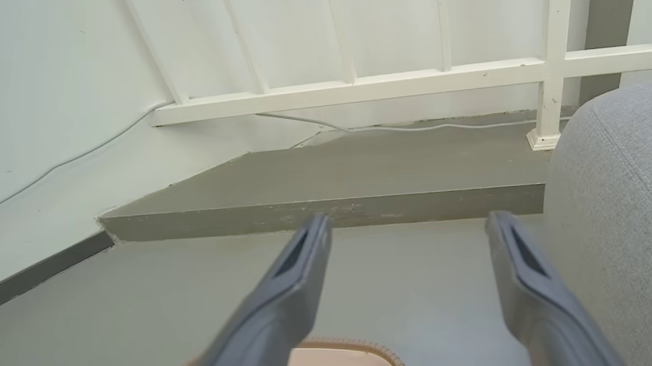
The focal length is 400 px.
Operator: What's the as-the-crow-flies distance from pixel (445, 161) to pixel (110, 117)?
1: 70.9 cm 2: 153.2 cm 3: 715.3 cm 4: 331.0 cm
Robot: 1: 70.9 cm
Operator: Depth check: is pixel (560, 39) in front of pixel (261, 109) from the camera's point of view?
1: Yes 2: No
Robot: 1: Yes
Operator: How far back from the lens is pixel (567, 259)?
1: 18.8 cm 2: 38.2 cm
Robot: 2: 38.2 cm
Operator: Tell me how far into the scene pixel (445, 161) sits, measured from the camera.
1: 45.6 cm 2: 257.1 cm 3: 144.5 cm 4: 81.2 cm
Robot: 4: 81.2 cm
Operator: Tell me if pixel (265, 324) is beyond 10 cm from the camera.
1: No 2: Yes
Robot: 1: No
